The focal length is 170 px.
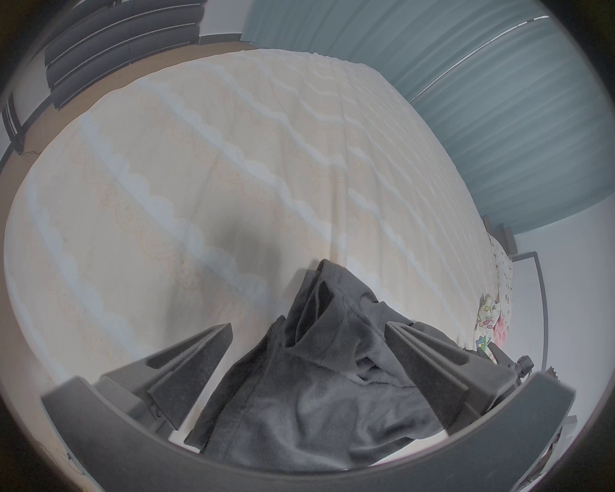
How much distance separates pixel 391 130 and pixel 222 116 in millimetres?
374

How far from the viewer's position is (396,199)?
224 mm

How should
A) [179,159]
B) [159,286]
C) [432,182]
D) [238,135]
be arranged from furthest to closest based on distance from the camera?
[432,182]
[238,135]
[179,159]
[159,286]

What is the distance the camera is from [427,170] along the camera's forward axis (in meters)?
0.361

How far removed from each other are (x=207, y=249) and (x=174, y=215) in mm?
34

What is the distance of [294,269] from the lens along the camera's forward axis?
0.126m

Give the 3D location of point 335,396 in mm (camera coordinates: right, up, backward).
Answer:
(21, -112, -97)

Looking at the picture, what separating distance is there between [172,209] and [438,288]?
0.360m

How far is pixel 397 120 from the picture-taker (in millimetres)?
382

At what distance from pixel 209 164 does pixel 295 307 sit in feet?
0.421

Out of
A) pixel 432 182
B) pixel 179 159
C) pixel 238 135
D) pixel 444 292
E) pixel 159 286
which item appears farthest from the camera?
pixel 432 182

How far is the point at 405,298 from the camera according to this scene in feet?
0.597

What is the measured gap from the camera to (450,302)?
252 mm

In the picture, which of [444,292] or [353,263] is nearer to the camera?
[353,263]

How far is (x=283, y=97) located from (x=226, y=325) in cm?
25.5

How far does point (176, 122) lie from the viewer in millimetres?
102

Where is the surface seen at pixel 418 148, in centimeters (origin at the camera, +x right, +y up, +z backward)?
(33.0, 29.0, -39.0)

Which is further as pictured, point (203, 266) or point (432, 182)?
point (432, 182)

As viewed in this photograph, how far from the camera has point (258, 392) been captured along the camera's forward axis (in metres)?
0.079

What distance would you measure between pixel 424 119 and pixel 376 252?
147.5cm

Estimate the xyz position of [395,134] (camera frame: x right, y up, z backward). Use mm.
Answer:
(212, 270, -324)

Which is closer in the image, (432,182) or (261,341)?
(261,341)

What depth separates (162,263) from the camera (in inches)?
3.30
